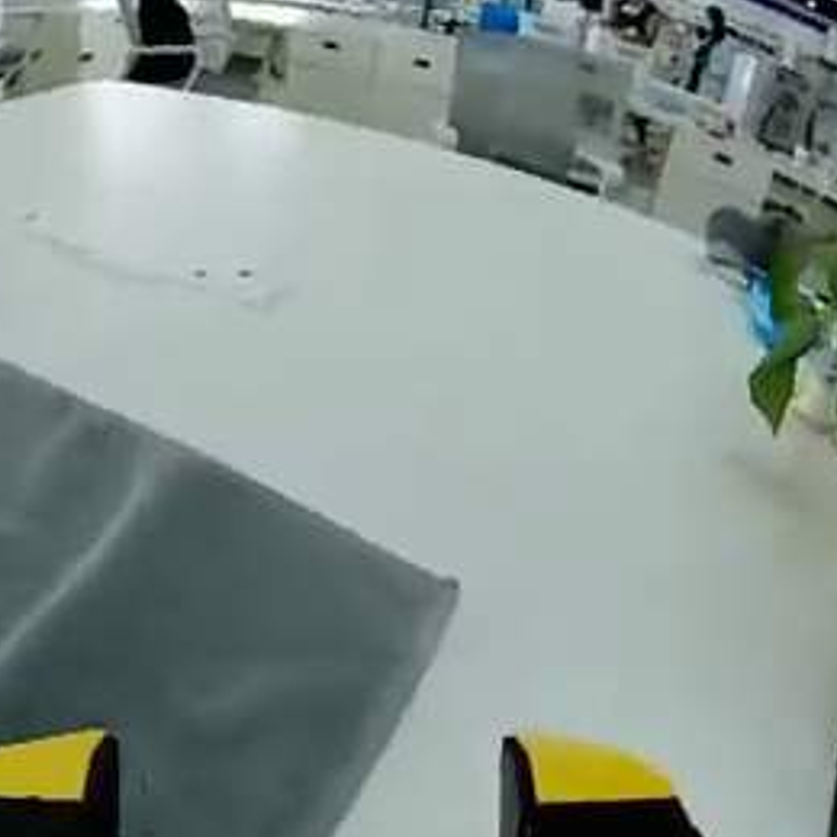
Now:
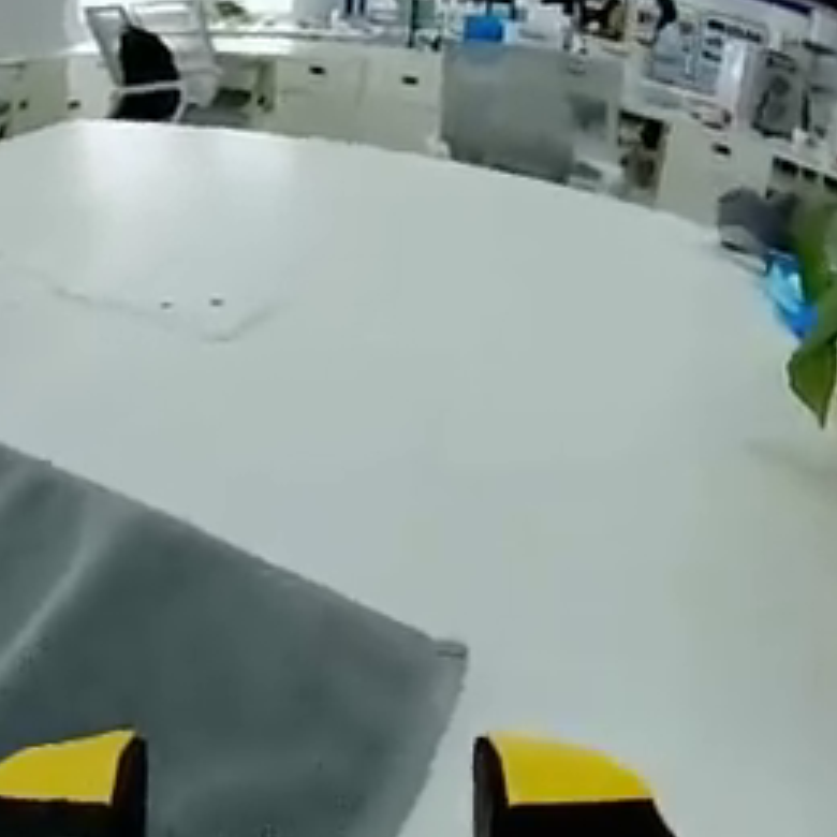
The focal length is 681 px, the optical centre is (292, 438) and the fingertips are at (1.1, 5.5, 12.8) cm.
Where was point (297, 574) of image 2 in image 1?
[322, 516]
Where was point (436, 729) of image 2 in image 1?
[428, 650]
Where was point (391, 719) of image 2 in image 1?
[394, 639]
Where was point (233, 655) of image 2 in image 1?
[267, 581]
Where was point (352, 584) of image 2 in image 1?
[366, 529]
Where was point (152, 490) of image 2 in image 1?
[196, 440]
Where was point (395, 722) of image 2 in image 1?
[397, 641]
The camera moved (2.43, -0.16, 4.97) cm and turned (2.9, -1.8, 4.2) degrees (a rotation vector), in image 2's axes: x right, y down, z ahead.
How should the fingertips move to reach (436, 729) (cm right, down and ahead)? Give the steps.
In image 1: (428, 650)
Lens distortion: too large to triangulate
Depth: about 20.9 cm
Right of the camera: about 4.8 cm
Down from the camera: about 9.7 cm
Offset = (right, down, depth) - fingertips = (4.8, 9.7, 20.9) - (1.1, 5.5, 12.8) = (3.7, 4.2, 8.1) cm
Between the fingers? no
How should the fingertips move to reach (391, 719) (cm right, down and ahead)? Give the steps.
In image 1: (394, 639)
Lens distortion: too large to triangulate
Depth: about 21.2 cm
Right of the camera: about 3.3 cm
Down from the camera: about 9.4 cm
Offset = (right, down, depth) - fingertips = (3.3, 9.4, 21.2) - (1.1, 5.5, 12.8) = (2.2, 3.9, 8.4) cm
Between the fingers? no
